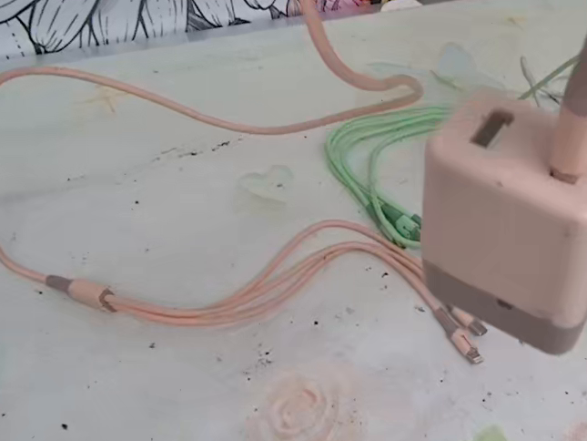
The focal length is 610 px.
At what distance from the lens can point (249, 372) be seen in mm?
326

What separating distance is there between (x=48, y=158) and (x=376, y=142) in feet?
0.67

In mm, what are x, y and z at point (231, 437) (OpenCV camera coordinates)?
(-25, 93, 304)

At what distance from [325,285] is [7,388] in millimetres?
150

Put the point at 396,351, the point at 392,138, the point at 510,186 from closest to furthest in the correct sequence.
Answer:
the point at 510,186 < the point at 396,351 < the point at 392,138

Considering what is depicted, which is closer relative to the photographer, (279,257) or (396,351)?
(396,351)

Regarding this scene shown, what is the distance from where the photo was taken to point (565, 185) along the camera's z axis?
0.351 ft

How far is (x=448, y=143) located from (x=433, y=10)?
521 mm

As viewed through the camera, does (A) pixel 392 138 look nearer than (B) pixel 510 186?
No

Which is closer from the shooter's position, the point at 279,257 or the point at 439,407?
the point at 439,407

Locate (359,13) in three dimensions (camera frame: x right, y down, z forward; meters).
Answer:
(0.067, -0.192, 0.614)

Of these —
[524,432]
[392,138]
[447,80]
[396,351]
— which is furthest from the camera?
[447,80]

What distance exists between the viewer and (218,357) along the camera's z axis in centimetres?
33.3

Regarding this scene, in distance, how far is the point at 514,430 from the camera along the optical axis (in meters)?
0.29

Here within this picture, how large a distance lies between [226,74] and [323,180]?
13.4cm

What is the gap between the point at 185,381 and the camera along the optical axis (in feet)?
1.07

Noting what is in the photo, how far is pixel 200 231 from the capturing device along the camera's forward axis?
39.3 cm

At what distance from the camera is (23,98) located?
1.572 feet

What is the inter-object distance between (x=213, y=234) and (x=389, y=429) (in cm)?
15.5

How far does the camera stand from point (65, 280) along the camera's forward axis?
363 millimetres

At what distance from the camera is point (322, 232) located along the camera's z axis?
0.39m

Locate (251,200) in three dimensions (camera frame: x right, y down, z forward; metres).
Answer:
(-0.022, -0.012, 0.411)
